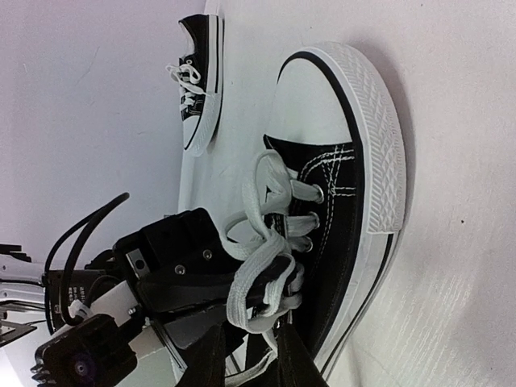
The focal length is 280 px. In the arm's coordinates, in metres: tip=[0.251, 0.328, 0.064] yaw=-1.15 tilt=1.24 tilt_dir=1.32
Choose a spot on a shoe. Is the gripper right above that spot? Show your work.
Shoe: pixel (197, 74)
Where the gripper would land: (381, 305)
Error right in the image ≈ -0.264 m
Error up in the image ≈ 0.278 m
Image right, in the arm's axes = (cos(yaw), sin(yaw)) = (cos(-1.15), sin(-1.15)) = (0.408, -0.913)
Image up, in the arm's axes = (-sin(yaw), cos(yaw)) = (0.913, 0.408)
Move = error right * image right + error up * image up = -0.264 * (0.408, -0.913) + 0.278 * (0.913, 0.408) = (0.146, 0.354) m
New position = tip + move = (0.251, 0.328) + (0.146, 0.354) = (0.397, 0.682) m
Distance to move = sqrt(0.146^2 + 0.354^2) = 0.383 m
Lined up (within 0.02 m)? 0.383 >= 0.02, so no
